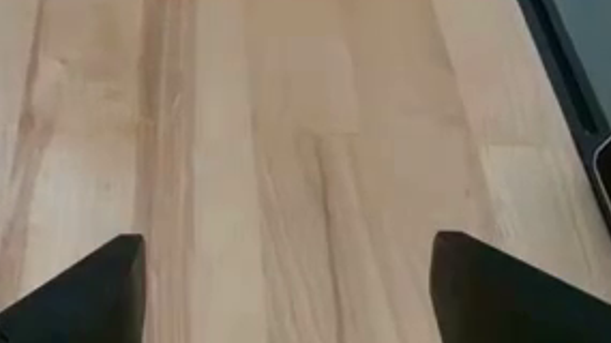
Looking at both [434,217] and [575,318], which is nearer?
[575,318]

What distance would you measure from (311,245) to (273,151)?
0.044 meters

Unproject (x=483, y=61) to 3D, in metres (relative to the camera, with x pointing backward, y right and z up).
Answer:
(-0.326, 0.080, 0.051)

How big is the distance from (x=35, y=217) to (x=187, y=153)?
63mm

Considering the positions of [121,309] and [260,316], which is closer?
[121,309]

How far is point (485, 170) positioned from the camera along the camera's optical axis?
0.291m

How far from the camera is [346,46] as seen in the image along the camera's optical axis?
0.318m

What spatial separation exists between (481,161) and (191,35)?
0.136 meters

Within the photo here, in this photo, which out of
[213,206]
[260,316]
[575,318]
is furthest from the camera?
[213,206]

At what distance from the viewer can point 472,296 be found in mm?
94

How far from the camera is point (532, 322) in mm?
80

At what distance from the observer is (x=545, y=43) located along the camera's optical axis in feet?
1.114

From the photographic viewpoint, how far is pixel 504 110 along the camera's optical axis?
1.023ft

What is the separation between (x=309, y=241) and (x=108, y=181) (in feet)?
0.260

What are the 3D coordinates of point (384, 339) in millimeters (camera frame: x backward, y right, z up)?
(-243, 26, -57)

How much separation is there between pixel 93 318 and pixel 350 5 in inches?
10.98

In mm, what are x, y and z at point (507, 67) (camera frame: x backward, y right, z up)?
(-327, 90, 48)

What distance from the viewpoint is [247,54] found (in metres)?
0.306

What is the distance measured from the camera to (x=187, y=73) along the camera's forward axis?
0.294 m

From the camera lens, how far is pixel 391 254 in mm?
262

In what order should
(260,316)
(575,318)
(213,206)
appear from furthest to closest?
(213,206)
(260,316)
(575,318)

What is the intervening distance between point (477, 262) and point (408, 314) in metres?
0.160

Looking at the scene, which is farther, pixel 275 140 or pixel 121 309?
pixel 275 140
